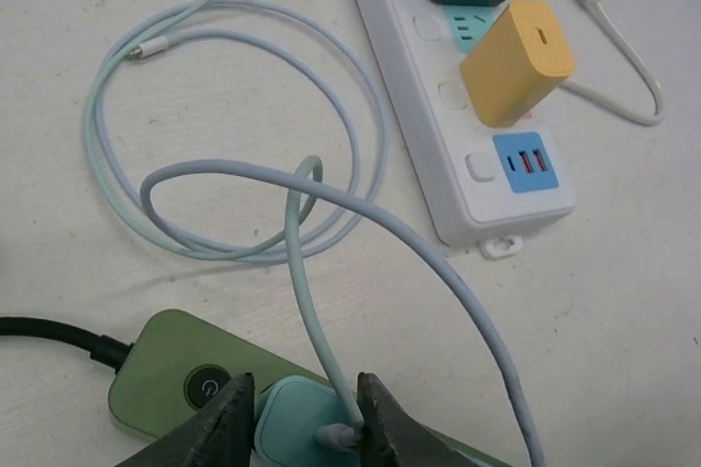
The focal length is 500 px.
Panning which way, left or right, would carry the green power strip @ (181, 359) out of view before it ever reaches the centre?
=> right
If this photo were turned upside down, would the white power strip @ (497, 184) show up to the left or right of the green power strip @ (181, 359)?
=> left
